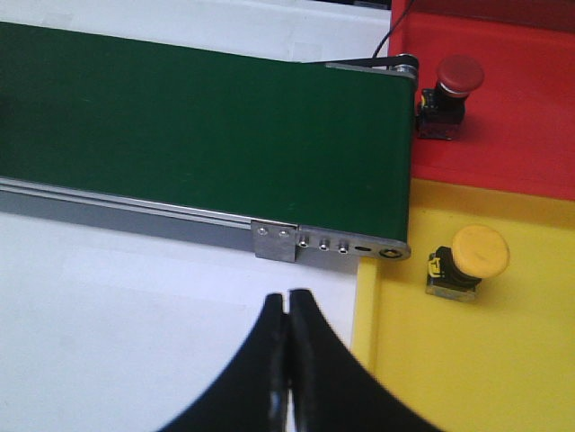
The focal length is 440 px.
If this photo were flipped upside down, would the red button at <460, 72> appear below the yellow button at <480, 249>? yes
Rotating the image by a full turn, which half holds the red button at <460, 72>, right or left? right
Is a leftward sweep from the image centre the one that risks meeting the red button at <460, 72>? no
